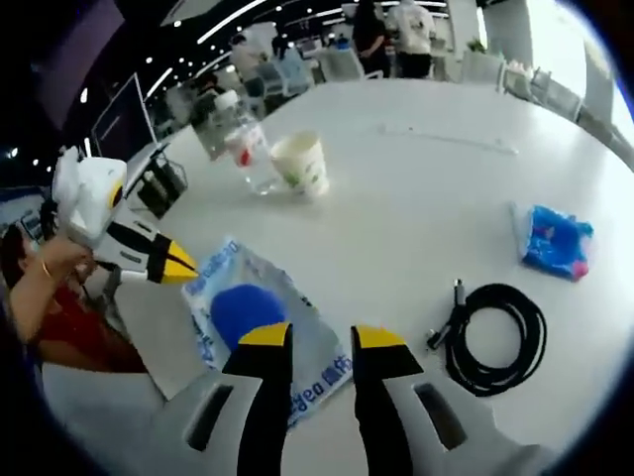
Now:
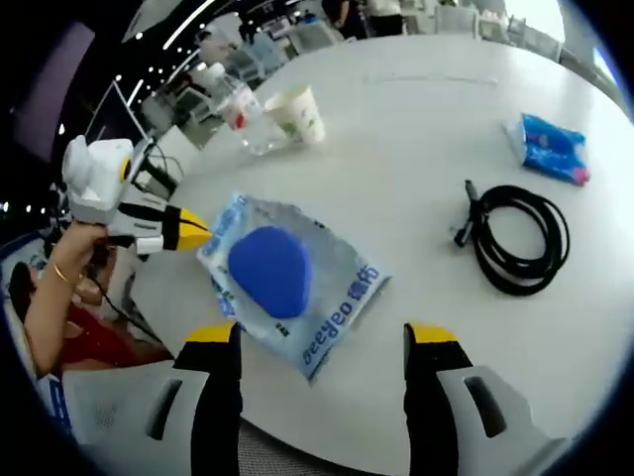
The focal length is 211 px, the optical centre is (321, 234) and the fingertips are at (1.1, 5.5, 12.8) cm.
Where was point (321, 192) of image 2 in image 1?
[311, 259]
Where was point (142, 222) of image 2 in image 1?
[128, 251]
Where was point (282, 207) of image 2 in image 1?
[273, 269]
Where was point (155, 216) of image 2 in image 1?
[142, 246]
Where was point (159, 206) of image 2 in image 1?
[149, 234]
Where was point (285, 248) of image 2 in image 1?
[270, 313]
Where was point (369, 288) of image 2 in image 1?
[343, 377]
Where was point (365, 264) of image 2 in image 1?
[343, 354]
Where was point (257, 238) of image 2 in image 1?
[242, 294]
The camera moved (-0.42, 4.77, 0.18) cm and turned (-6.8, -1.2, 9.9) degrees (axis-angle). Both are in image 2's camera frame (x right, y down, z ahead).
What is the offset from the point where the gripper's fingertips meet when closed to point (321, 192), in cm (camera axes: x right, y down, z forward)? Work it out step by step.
Match in image 1: (311, 259)
Lens distortion: small
With the camera's turn undone = (311, 259) rotated by (6.8, 1.2, -9.9) degrees = (318, 235)
Shift in y = 235 − 192 = 43 px
Pixels from centre = 235 − 234 = 1 px
Depth = (focal length × move down − pixels from centre × move ahead) / shift = (211 × 4.77 − 1 × 0.18) / 43 = (1006.47 − 0.18) / 43 = 1006.29 / 43 = 23.4 cm
Right of the camera = (x − centre x) × depth / focal length = (321 − 321) × 23.4 / 211 = 0.0 cm
Down from the camera = (y − centre y) × depth / focal length = (192 − 234) × 23.4 / 211 = -4.7 cm
From the fingertips = (right, down, depth) − fingertips = (0.0, -4.7, 23.4) − (1.1, 5.5, 12.8) = (-1.1, -10.2, 10.6) cm
Between the fingers? no
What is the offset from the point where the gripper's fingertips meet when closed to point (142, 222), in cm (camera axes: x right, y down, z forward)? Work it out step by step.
Match in image 1: (128, 251)
Lens distortion: too large to triangulate
Estimated depth ≈ 15.6 cm
Right of the camera ≈ -18.1 cm
Down from the camera ≈ -1.2 cm
From the fingertips = (right, down, depth) − fingertips = (-18.1, -1.2, 15.6) − (1.1, 5.5, 12.8) = (-19.2, -6.7, 2.8) cm
Between the fingers? no
